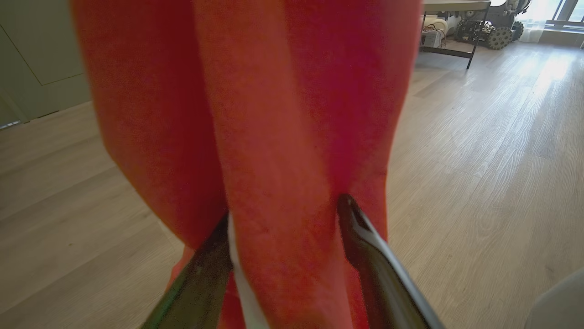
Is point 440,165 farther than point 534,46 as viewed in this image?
No

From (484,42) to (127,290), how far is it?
3367 mm

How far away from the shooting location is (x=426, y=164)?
2.913ft

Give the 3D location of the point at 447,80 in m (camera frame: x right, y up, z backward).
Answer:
(1.116, 0.593, -1.596)

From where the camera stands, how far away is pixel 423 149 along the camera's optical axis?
3.200 ft

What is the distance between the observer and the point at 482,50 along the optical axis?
215.2cm

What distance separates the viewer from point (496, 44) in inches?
86.55

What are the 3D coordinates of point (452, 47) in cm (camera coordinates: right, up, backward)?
(165.5, 118.6, -227.1)

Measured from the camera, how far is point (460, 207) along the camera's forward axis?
0.709 metres

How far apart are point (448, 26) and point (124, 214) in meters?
3.325

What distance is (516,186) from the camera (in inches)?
29.77

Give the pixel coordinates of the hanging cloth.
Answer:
[283,114]

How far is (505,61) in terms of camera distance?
6.054 feet

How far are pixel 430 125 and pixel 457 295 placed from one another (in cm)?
84.3

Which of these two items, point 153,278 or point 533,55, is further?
point 533,55

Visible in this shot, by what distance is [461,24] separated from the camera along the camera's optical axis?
2505mm

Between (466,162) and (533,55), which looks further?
(533,55)

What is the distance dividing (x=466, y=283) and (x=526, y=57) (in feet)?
8.147
